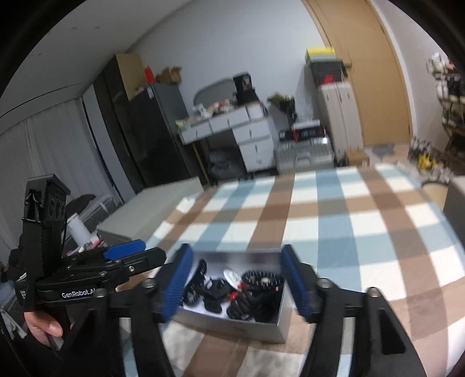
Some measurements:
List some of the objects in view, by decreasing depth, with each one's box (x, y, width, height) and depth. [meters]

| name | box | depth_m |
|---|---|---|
| brown cardboard box | [156, 67, 26, 17] | 1.724 |
| brown cardboard box | [116, 53, 31, 48] | 1.681 |
| white cabinet | [233, 118, 37, 26] | 1.574 |
| white drawer desk | [179, 103, 99, 69] | 1.557 |
| white cabinet | [319, 83, 44, 77] | 1.141 |
| brown cardboard box | [345, 149, 24, 17] | 1.101 |
| gray open box | [174, 249, 119, 95] | 0.160 |

